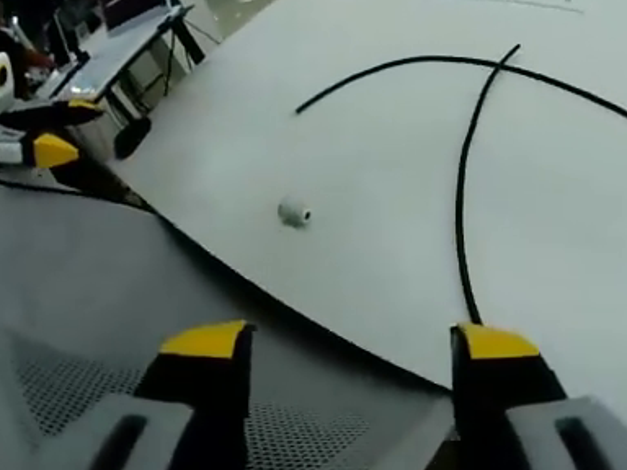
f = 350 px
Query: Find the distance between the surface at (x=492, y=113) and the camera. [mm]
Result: Around 311 mm.
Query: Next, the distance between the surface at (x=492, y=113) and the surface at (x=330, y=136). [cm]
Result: 18.6 cm
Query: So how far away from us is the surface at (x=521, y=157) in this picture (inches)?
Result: Its depth is about 10.8 in.
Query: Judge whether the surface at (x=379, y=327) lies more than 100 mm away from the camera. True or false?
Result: True
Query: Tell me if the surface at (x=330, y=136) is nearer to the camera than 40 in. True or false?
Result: True
